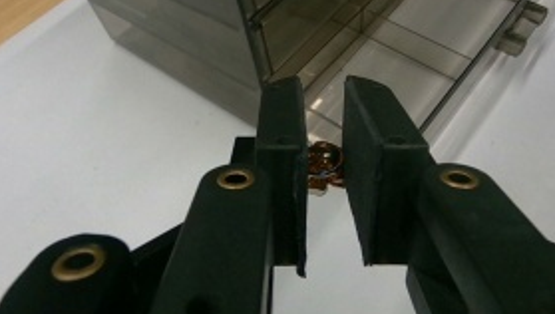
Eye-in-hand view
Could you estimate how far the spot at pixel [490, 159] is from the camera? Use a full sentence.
In camera coordinates, the spot at pixel [490, 159] has a depth of 19.0 cm.
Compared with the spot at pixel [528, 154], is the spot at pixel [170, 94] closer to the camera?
No.
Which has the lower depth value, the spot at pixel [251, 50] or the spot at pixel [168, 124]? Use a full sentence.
Depth-wise, of the spot at pixel [251, 50] and the spot at pixel [168, 124], the nearer is the spot at pixel [251, 50].
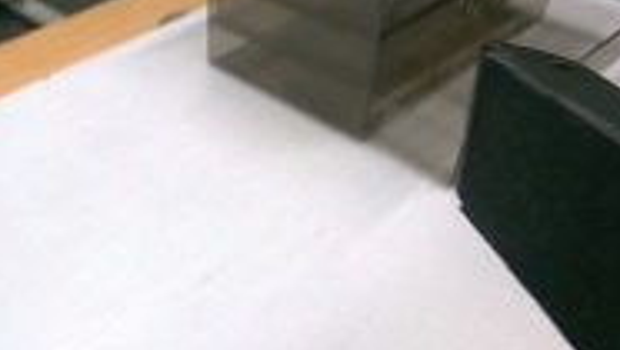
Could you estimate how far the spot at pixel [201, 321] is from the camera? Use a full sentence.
In camera coordinates, the spot at pixel [201, 321] has a depth of 33.2 cm.
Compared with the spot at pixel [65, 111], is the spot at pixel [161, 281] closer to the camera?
Yes.
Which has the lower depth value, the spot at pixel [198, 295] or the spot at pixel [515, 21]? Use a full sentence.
Depth-wise, of the spot at pixel [198, 295] and the spot at pixel [515, 21], the nearer is the spot at pixel [198, 295].
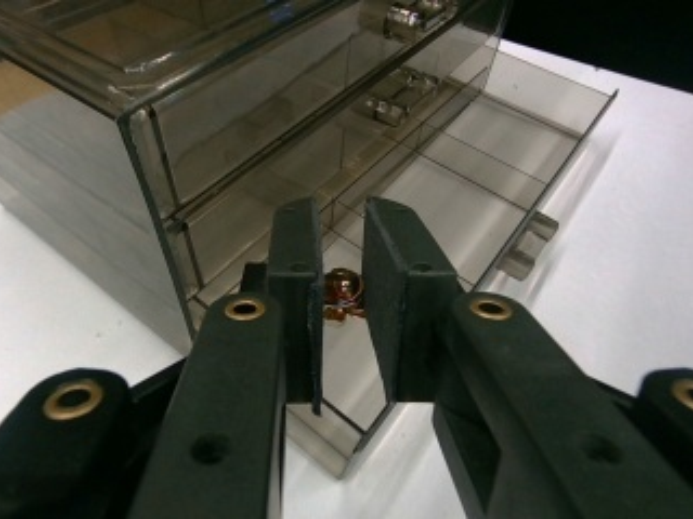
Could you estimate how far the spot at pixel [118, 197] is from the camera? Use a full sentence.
In camera coordinates, the spot at pixel [118, 197] has a depth of 11.1 cm.
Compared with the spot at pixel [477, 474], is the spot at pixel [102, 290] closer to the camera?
No.
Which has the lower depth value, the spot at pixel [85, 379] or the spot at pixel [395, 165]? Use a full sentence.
Depth-wise, of the spot at pixel [85, 379] and the spot at pixel [395, 165], the nearer is the spot at pixel [85, 379].
